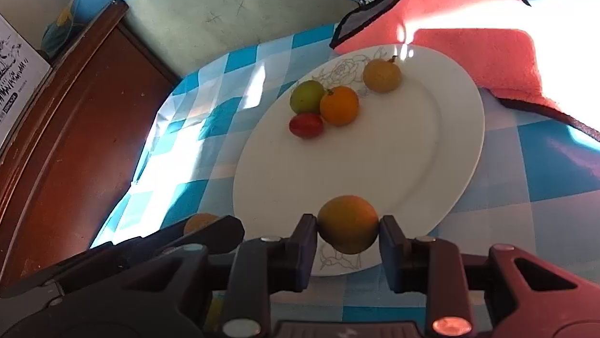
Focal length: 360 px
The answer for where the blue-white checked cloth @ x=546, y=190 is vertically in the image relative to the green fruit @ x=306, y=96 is down.
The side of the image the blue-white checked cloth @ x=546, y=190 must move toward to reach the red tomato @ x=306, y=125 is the left.
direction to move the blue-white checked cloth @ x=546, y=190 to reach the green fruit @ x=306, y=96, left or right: left
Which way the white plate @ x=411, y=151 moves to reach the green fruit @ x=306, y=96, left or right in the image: left.
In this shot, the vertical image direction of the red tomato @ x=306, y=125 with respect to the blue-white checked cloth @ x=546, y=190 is up.
